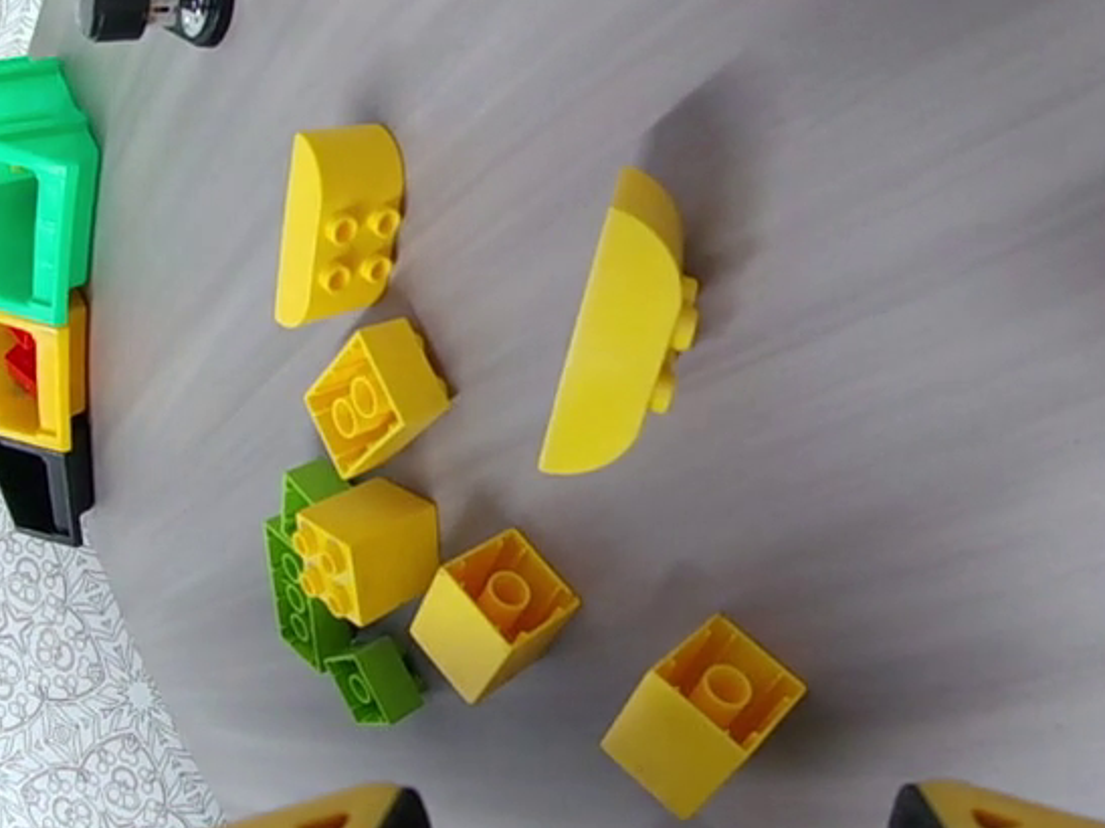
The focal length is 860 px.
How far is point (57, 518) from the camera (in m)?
0.541
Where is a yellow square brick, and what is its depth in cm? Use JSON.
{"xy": [366, 542], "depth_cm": 25.6}
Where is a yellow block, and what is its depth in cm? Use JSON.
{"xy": [344, 188], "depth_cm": 22.7}
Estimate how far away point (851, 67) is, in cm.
16.0
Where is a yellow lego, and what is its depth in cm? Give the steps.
Position in the image: (637, 316)
Edge pixels: (596, 467), (671, 201)
Apparent size = sqrt((671 - 596)**2 + (467 - 201)**2) = 276 px
True size ~ 6.0 cm
Depth = focal length * true size / apparent size = 860 * 6.0 / 276 = 18.7 cm
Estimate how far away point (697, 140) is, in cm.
18.5
